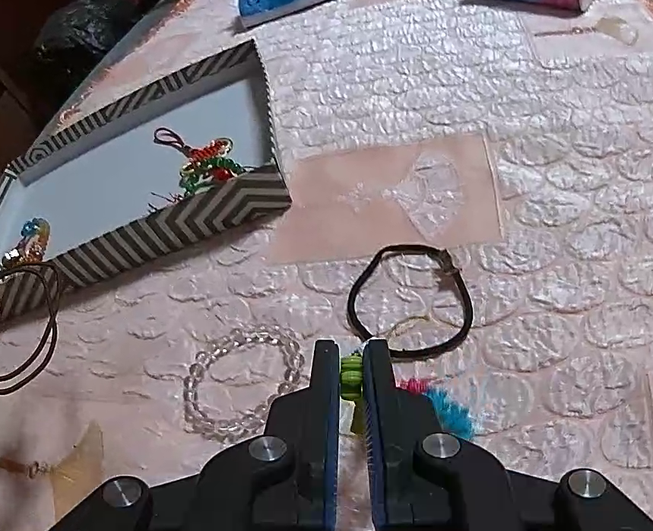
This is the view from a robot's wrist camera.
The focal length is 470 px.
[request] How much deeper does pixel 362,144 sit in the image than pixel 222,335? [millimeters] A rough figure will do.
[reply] 68 mm.
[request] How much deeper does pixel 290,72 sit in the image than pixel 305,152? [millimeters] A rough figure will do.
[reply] 99 mm.
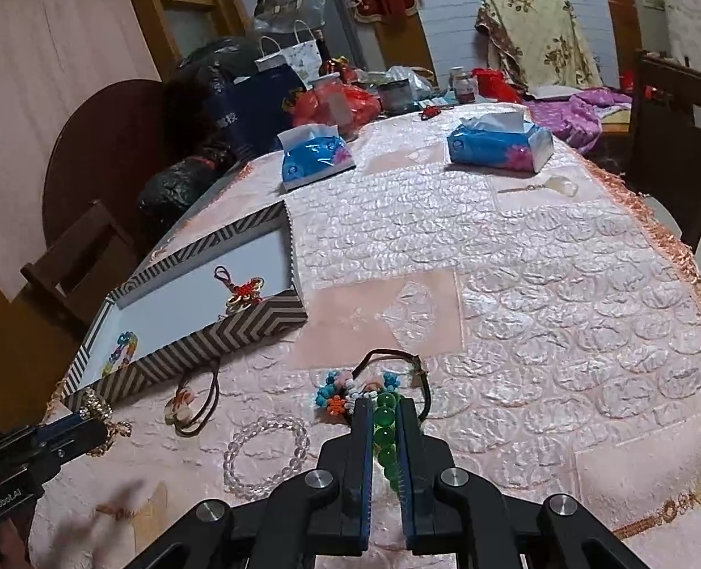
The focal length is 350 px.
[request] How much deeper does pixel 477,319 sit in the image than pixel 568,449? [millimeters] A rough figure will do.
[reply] 100 mm.
